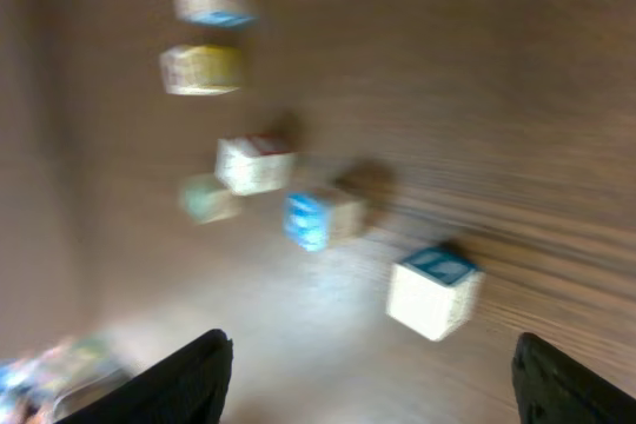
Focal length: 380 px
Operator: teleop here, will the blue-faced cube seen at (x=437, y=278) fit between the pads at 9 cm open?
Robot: Yes
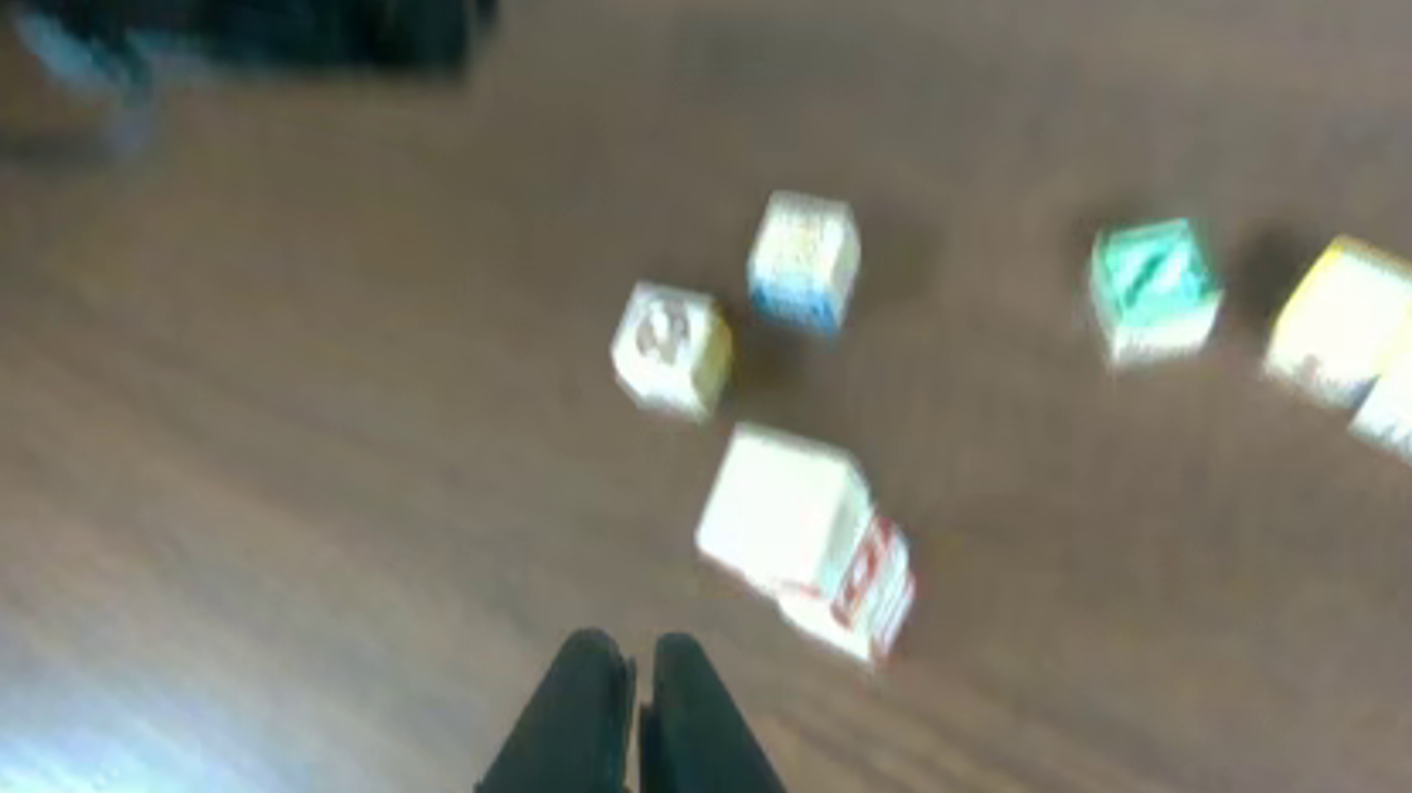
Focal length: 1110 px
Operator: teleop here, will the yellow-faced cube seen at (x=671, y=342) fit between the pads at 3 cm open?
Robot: No
